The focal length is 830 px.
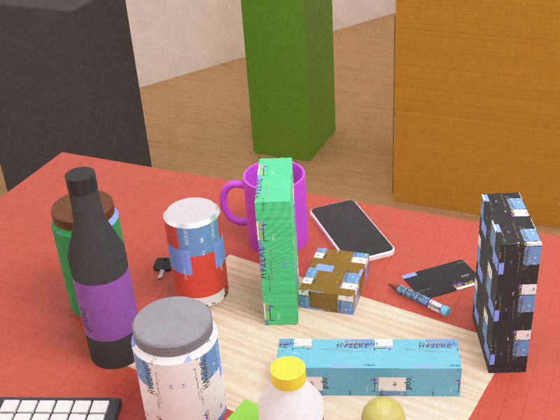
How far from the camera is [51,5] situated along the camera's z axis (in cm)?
248.6

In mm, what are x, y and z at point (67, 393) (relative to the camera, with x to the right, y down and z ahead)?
(-228, 197, 890)

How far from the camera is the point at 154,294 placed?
3.384 feet

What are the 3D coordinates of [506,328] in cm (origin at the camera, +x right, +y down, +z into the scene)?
(23.1, 12.1, 84.4)

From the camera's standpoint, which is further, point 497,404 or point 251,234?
point 251,234

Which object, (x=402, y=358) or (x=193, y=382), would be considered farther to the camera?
(x=402, y=358)

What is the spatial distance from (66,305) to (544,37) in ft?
5.905

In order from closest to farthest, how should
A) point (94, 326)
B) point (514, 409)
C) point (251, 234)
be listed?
point (514, 409) → point (94, 326) → point (251, 234)

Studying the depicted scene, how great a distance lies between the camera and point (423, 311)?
97.1cm

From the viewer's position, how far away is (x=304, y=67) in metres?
2.948

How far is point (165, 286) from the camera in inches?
41.09

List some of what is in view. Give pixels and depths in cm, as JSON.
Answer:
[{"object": "box", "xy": [379, 366], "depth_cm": 83.9}, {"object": "can", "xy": [197, 250], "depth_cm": 95.2}, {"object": "key", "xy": [162, 266], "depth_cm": 107.6}]

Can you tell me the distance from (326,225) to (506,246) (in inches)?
14.57

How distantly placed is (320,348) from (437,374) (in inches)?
4.81

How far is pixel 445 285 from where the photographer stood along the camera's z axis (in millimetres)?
1010

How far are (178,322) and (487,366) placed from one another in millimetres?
336

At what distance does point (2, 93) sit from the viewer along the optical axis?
2.719 m

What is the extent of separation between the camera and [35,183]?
50.96 inches
